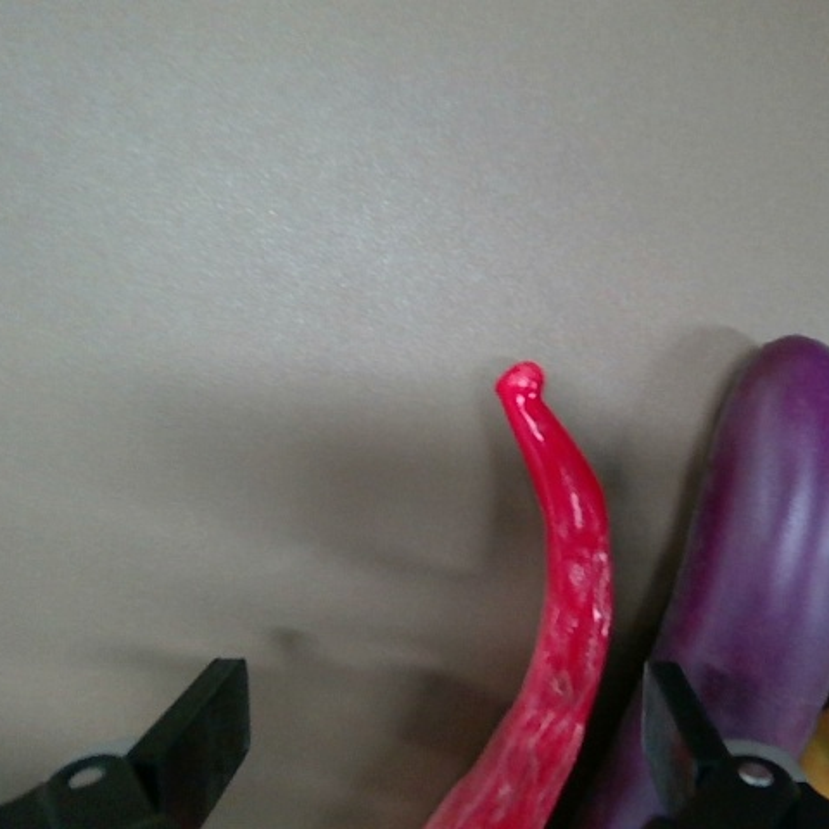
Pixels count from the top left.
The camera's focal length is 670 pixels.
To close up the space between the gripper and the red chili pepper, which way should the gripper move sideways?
Right.
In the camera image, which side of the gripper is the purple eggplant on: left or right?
Right.
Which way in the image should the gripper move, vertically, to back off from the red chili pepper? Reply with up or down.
Up.
